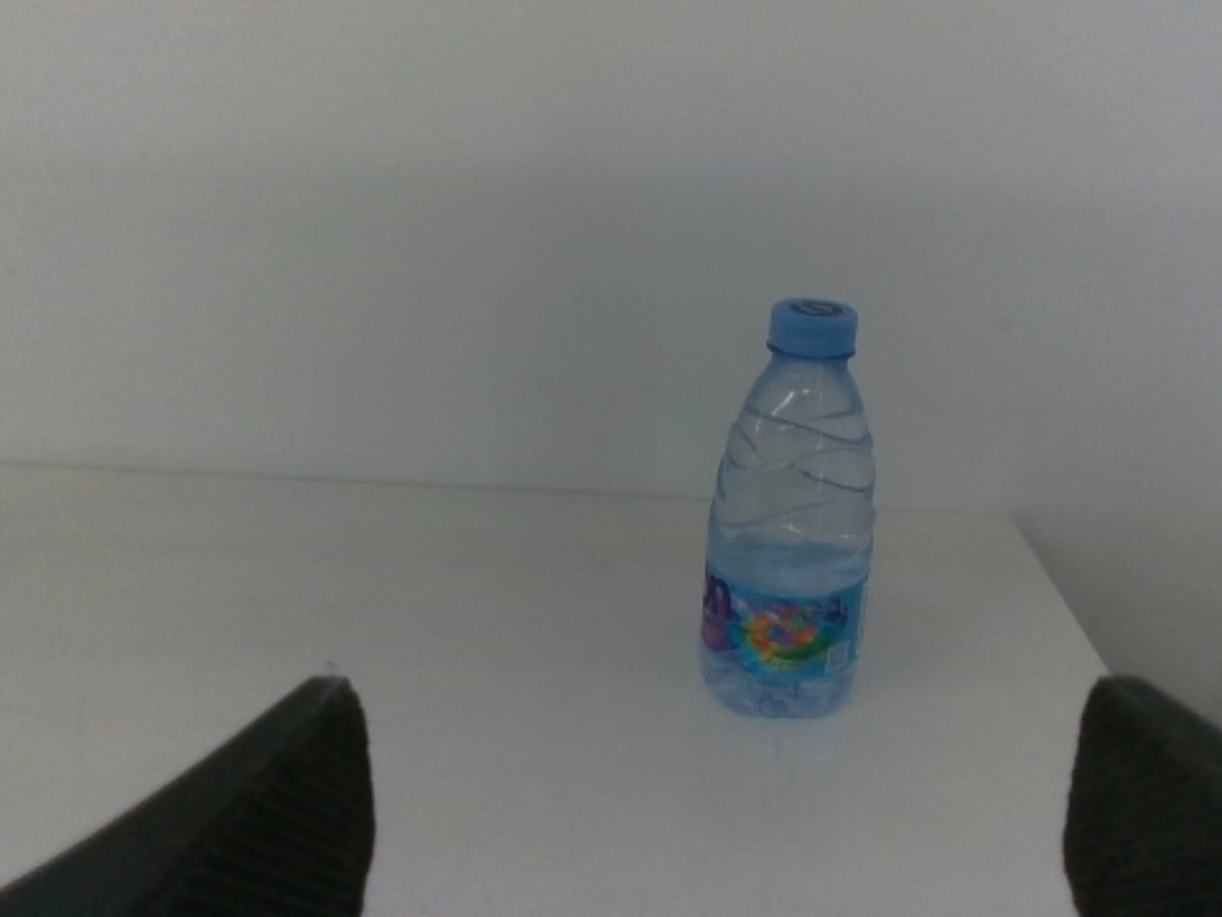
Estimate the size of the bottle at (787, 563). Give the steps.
Actual size ≈ 16.7 cm
Edge pixels: (776, 717), (808, 300)
Size in the image = √((808 - 776)² + (717 - 300)²) = 418 px
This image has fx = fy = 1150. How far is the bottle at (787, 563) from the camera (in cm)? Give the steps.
Distance from the camera = focal length × actual size / size in the image = 1150 × 16.7 / 418 = 45.9 cm
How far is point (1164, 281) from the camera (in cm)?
61.9
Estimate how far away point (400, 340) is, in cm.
62.8
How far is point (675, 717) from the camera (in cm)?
47.8
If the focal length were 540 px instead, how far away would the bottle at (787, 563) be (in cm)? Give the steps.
Distance from the camera = focal length × actual size / size in the image = 540 × 16.7 / 418 = 21.6 cm
